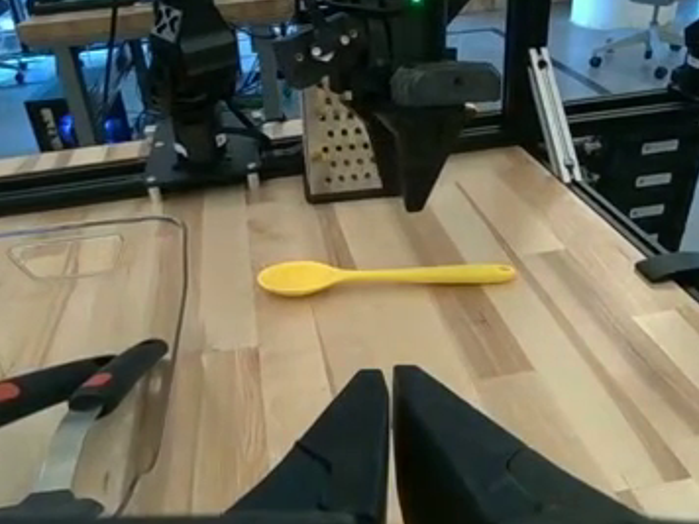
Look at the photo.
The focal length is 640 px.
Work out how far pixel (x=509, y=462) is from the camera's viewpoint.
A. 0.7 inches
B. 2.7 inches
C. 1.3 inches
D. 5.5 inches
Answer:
B
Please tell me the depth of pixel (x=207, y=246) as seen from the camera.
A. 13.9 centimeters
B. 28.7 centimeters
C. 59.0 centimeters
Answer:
C
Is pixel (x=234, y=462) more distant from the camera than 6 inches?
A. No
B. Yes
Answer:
B
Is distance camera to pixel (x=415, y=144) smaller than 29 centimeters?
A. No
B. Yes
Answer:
A
